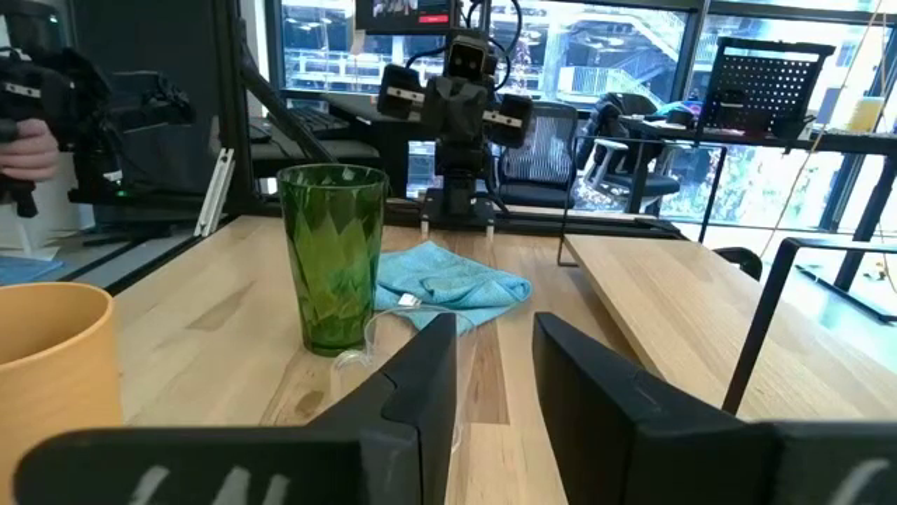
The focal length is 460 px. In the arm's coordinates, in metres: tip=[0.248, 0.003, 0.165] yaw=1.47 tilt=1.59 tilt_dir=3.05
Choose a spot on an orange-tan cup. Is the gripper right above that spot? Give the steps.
Orange-tan cup: pixel (60, 399)
Going straight down, the gripper lands: below the picture
Gap right in the picture ≈ -0.170 m
Gap up in the picture ≈ 0.059 m
Picture right, in the arm's axes = (cos(yaw), sin(yaw)) = (cos(1.47), sin(1.47)) = (0.101, 0.995)
Picture up, in the arm's axes = (-sin(yaw), cos(yaw)) = (-0.995, 0.101)
Move = gap right × picture right + gap up × picture up = -0.170 × (0.101, 0.995) + 0.059 × (-0.995, 0.101) = (-0.076, -0.163) m
New position = tip + move = (0.248, 0.003) + (-0.076, -0.163) = (0.172, -0.160) m
Distance to move = √((-0.076)² + (-0.163)²) = 0.180 m
Lined up (within 0.02 m)? 0.180 ≥ 0.02, so no
